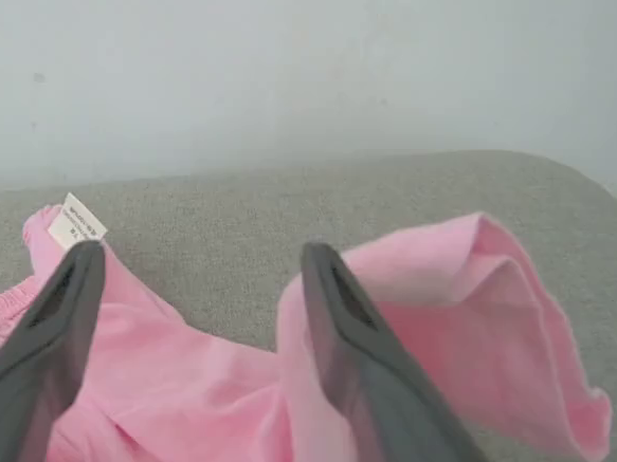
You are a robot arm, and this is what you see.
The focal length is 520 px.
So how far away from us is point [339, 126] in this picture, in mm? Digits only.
523

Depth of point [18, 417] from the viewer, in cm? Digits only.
6.7

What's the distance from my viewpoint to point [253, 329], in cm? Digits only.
27.8

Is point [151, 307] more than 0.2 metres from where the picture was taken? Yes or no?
Yes.

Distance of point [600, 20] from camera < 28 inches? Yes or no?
Yes.

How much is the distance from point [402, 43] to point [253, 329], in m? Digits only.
0.314

